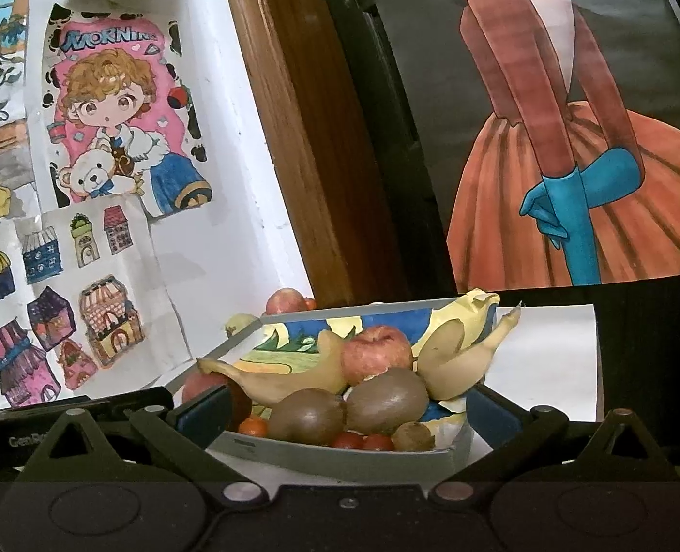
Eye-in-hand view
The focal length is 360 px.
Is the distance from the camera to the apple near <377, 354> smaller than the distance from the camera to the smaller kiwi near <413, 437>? no
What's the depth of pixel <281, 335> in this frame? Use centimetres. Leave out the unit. 54
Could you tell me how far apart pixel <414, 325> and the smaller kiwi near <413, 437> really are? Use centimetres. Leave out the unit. 22
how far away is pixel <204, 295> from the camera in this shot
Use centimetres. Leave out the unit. 53
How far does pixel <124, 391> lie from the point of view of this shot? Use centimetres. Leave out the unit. 39
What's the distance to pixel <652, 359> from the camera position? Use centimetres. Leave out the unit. 54
